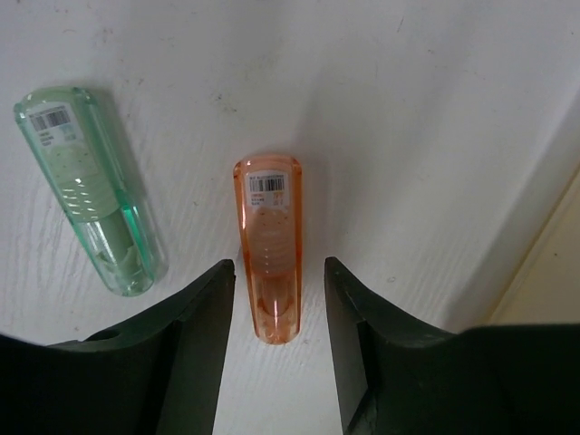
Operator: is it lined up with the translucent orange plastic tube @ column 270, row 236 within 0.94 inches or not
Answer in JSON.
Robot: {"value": true}
